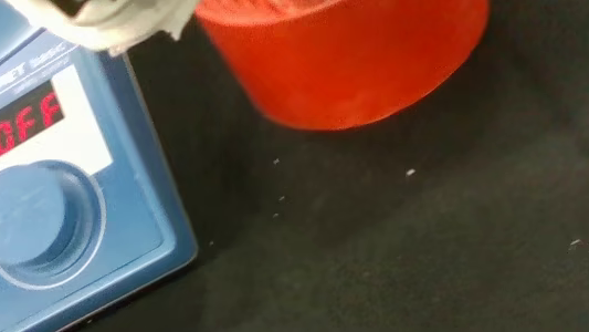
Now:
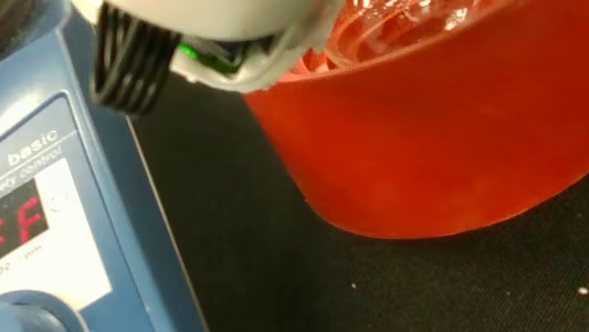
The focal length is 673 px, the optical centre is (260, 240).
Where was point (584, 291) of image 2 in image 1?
[411, 172]
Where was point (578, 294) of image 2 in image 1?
[407, 174]
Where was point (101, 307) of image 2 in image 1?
[106, 172]
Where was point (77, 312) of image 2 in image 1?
[92, 175]
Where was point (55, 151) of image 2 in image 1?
[65, 59]
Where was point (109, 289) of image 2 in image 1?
[111, 161]
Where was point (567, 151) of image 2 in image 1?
[417, 76]
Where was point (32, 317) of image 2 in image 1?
[63, 177]
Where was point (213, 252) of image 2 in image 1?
[180, 131]
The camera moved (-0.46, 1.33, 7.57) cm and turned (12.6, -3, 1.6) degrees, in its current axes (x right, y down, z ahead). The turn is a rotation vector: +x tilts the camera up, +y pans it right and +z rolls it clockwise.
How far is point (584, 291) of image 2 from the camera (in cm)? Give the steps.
Match in image 1: (411, 172)
Lens distortion: small
Corrected for the turn = (411, 172) rotated by (-12.6, 3, -1.6) degrees = (449, 316)
Shift in x = 449 - 584 = -135 px
Pixels from centre = 449 - 260 = 189 px
Depth = (focal length × move right - pixels from centre × move ahead) / shift = (673 × (-0.46) - 189 × 7.57) / (-135) = (-309.58 - 1430.73) / (-135) = -1740.31 / (-135) = 12.9 cm
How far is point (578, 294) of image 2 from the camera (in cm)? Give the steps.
Match in image 1: (407, 174)
Lens distortion: small
Corrected for the turn = (407, 174) rotated by (-12.6, 3, -1.6) degrees = (445, 318)
Shift in x = 445 - 578 = -133 px
Pixels from centre = 445 - 260 = 185 px
Depth = (focal length × move right - pixels from centre × move ahead) / shift = (673 × (-0.46) - 185 × 7.57) / (-133) = (-309.58 - 1400.45) / (-133) = -1710.03 / (-133) = 12.9 cm
